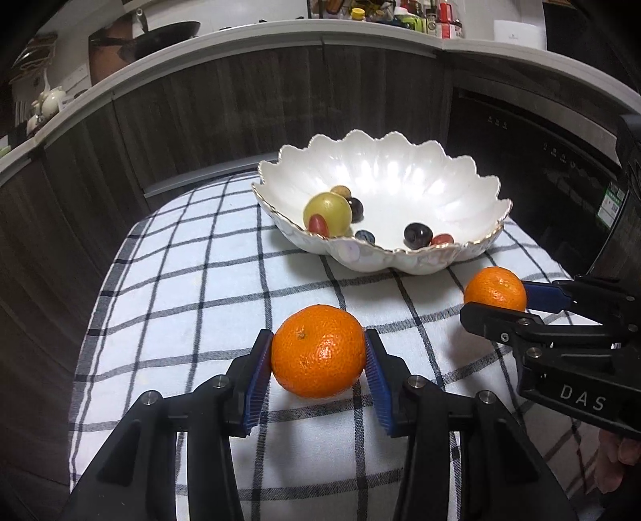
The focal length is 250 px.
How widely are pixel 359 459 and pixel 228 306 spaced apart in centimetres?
16.0

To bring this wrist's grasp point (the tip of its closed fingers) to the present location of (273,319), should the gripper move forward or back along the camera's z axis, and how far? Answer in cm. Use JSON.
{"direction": "forward", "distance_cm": 6.5}

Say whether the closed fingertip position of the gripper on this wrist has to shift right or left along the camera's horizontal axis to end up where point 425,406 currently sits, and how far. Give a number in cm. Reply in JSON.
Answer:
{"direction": "right", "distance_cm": 3.3}

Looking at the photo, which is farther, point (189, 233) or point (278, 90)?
point (278, 90)

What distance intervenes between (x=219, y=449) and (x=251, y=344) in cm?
13.6

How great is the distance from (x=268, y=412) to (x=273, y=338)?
68 millimetres

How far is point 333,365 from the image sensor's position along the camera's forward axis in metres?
0.095

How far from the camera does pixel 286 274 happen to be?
23.0cm

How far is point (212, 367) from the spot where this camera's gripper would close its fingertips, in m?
0.094

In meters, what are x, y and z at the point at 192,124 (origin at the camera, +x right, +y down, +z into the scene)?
(-0.333, -0.396, 0.510)

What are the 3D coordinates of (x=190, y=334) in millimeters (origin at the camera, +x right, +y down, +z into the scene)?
(-108, 52, 185)

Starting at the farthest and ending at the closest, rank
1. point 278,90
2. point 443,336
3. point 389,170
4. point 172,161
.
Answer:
point 172,161, point 278,90, point 389,170, point 443,336

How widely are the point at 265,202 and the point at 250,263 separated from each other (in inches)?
2.67

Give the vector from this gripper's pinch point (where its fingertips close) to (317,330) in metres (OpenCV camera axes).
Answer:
(0.000, -0.010, -0.027)

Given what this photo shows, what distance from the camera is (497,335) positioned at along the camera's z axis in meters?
0.100

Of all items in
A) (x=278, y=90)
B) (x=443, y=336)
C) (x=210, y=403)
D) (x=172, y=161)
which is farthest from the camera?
(x=172, y=161)

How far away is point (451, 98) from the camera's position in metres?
0.537

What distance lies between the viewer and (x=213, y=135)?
0.550m

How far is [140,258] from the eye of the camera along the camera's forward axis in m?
0.258

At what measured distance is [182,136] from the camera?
524mm

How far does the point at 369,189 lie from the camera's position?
333mm

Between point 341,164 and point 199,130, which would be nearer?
point 341,164

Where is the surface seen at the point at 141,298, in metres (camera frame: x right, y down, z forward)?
(-0.187, 0.028, 0.212)

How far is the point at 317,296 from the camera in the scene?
21.0 centimetres

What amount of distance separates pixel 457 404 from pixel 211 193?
16.02 inches

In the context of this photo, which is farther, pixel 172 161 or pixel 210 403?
pixel 172 161

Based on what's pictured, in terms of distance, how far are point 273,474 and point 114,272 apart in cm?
29.3
